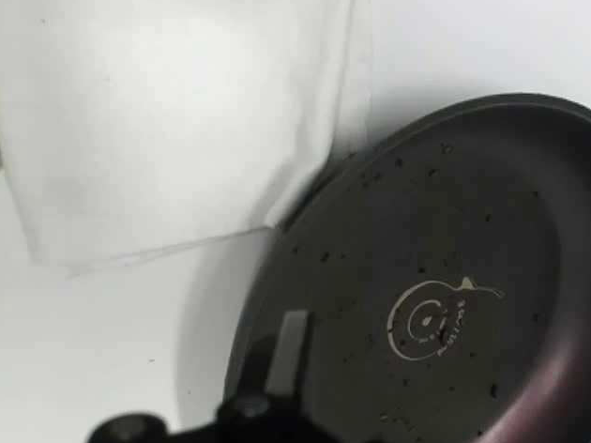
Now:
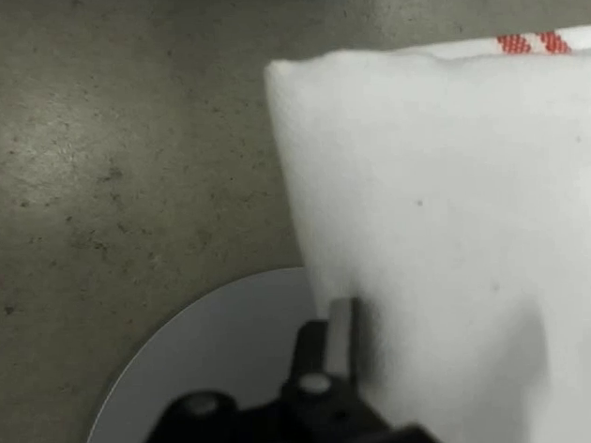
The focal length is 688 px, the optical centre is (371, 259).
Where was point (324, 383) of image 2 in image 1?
on the gripper
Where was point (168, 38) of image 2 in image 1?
out of view
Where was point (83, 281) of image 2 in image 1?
hidden
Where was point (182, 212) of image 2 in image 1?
out of view
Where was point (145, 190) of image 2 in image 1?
out of view
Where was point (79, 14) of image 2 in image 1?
out of view
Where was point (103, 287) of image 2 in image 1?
hidden
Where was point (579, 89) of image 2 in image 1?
out of view
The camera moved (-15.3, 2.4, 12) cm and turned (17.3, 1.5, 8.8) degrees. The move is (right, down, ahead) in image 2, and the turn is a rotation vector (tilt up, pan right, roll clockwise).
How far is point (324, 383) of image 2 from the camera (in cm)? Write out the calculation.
Match in image 1: it moves with the camera, so can't triangulate
Depth ≈ 12.0 cm
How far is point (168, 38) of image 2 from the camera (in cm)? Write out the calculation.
Match in image 1: out of view, so can't triangulate
Depth ≈ 87.5 cm
